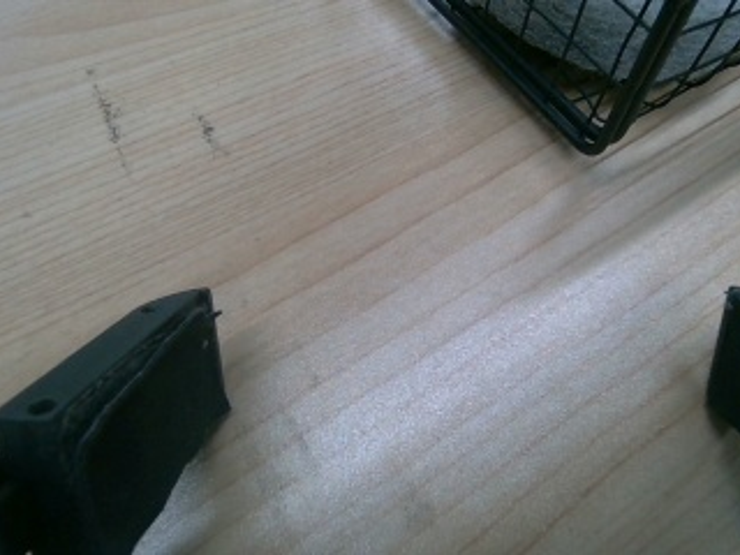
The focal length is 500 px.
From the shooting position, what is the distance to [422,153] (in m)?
0.124

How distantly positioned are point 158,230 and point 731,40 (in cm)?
15.0

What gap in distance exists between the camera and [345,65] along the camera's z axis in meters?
0.140

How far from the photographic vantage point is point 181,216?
122mm

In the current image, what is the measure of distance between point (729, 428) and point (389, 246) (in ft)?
0.252

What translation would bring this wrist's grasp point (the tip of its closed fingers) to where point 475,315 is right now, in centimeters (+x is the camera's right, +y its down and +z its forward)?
(0.3, 0.0, -0.8)

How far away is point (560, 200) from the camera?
0.377 ft

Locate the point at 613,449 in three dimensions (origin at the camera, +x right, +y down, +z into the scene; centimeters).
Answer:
(4.6, 3.2, 9.0)

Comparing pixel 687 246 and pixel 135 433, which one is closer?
pixel 135 433

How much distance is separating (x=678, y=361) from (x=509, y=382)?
3.5 cm

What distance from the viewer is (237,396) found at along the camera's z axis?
0.333 ft

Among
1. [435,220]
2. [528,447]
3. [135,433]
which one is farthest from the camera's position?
[435,220]

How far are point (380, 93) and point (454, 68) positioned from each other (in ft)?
0.073

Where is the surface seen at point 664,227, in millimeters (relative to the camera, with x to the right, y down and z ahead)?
(67, -11, 109)

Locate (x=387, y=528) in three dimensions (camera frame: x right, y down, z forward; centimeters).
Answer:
(0.3, 4.4, 8.8)

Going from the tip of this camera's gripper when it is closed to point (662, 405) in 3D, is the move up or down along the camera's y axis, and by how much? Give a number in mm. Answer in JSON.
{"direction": "down", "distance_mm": 17}

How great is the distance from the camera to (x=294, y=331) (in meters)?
0.106

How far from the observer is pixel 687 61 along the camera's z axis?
0.389 ft

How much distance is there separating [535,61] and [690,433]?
99 millimetres

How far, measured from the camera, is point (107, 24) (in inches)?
6.08

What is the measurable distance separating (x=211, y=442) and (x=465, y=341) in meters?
0.053

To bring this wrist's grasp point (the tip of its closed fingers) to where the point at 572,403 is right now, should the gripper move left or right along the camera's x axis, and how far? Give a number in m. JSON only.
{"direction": "right", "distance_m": 0.020}

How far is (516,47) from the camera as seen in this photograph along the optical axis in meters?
0.132

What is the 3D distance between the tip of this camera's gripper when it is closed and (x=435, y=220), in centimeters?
2.1

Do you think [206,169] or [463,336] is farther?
[206,169]

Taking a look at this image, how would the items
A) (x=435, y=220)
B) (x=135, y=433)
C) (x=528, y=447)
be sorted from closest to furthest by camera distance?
(x=135, y=433), (x=528, y=447), (x=435, y=220)
